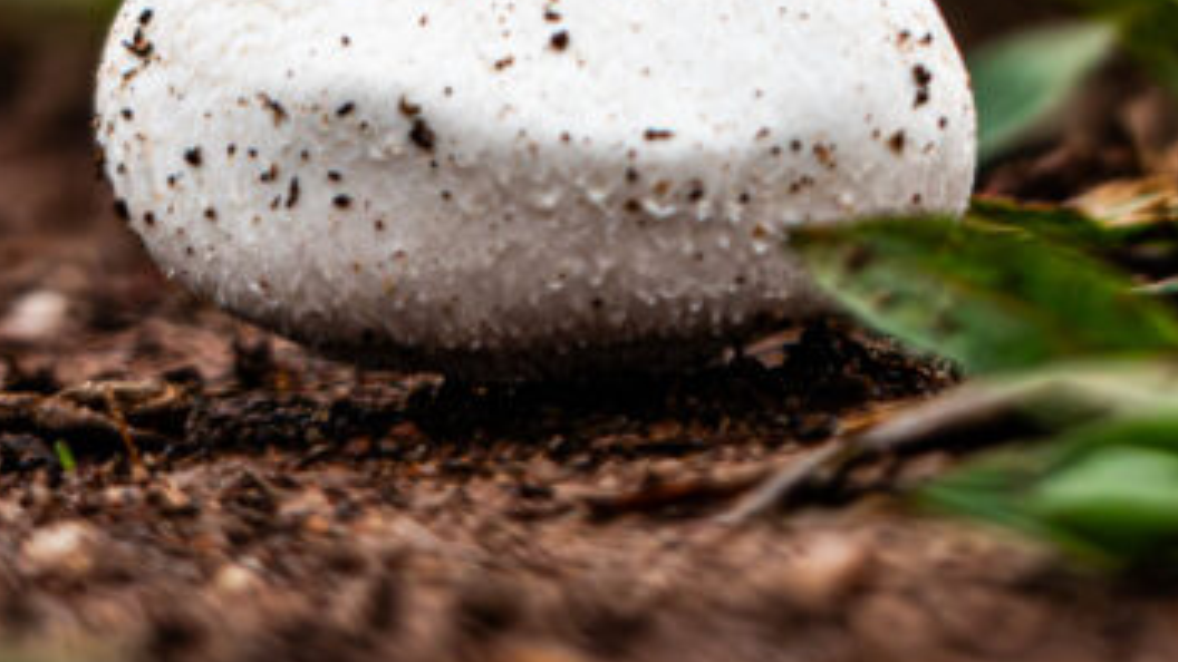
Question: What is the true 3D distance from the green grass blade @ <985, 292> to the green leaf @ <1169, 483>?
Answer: Roughly 2.0 cm.

